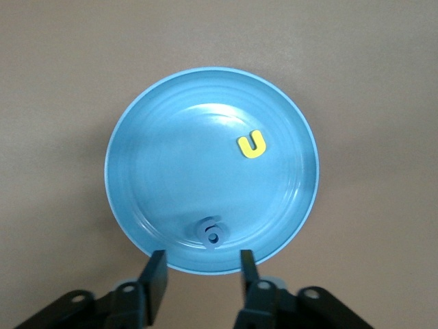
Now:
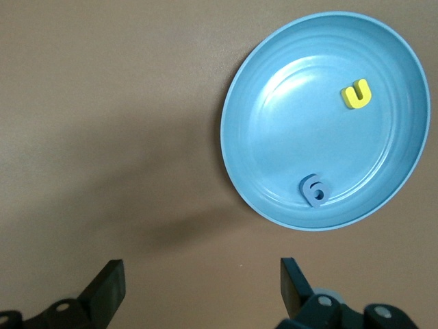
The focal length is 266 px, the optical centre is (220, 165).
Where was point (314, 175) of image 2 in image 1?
[210, 218]
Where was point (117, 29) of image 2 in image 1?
[15, 62]
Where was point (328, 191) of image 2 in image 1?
[224, 235]
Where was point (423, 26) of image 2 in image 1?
[322, 85]
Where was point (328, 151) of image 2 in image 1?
[225, 196]
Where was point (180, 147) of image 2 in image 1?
[75, 179]
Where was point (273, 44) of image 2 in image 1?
[162, 92]
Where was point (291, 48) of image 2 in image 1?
[185, 95]
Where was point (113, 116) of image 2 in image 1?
[9, 143]
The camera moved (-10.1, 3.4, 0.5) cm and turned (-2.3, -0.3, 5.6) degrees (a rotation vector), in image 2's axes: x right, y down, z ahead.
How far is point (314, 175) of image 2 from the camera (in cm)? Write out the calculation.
Match in image 1: (210, 218)
Lens distortion: small
Without the rotation = (210, 218) rotated by (2.3, 0.3, -5.6) degrees = (216, 208)
Disparity in x = 216 - 314 = -98 px
Pixels from centre = 216 - 220 = -4 px
Depth = (focal length · move right - pixels from centre · move ahead) / disparity = (266 · (-10.1) - (-4) · 0.5) / (-98) = (-2686.6 - (-2)) / (-98) = -2684.6 / (-98) = 27.4 cm
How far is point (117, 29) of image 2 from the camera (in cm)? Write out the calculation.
Match in image 1: (15, 62)
Lens distortion: small
Without the rotation = (15, 62) rotated by (2.3, 0.3, -5.6) degrees = (4, 71)
Disparity in x = 4 - 117 = -113 px
Pixels from centre = 4 - 220 = -216 px
Depth = (focal length · move right - pixels from centre · move ahead) / disparity = (266 · (-10.1) - (-216) · 0.5) / (-113) = (-2686.6 - (-108)) / (-113) = -2578.6 / (-113) = 22.8 cm
